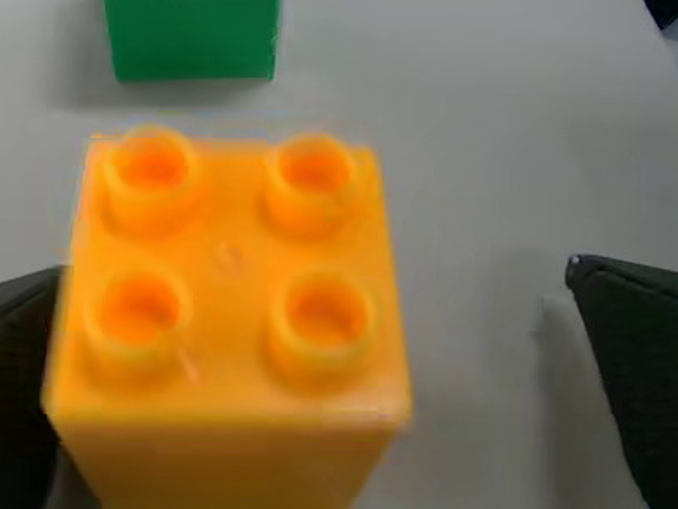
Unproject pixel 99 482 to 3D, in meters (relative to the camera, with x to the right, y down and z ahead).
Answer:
(-0.025, 0.024, 0.069)

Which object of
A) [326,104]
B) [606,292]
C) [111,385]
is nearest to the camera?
[111,385]

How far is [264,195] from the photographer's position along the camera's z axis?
75mm

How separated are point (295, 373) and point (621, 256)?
0.257ft

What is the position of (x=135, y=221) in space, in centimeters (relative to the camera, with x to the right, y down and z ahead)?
(-2.1, -0.3, 6.9)

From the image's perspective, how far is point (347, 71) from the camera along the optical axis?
138 mm

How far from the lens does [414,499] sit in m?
0.091

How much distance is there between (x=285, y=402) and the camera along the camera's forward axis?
63 mm

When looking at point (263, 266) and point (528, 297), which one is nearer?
point (263, 266)

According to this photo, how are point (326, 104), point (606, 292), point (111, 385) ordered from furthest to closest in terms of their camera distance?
point (326, 104), point (606, 292), point (111, 385)

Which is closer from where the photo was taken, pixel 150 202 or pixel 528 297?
pixel 150 202

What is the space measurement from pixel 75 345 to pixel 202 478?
2.2cm

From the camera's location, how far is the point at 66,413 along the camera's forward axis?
58 mm

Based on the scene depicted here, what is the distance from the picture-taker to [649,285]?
0.085 metres

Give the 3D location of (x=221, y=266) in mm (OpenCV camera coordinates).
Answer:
(-12, 1, 68)

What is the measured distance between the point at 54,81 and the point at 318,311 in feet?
0.286

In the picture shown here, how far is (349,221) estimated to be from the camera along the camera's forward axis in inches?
2.97

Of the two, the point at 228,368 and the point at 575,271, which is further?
the point at 575,271

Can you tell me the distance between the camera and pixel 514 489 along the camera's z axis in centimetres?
9.5

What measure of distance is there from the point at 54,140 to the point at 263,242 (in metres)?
0.066

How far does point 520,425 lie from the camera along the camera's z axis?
0.328 ft

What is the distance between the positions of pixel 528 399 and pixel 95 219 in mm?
67
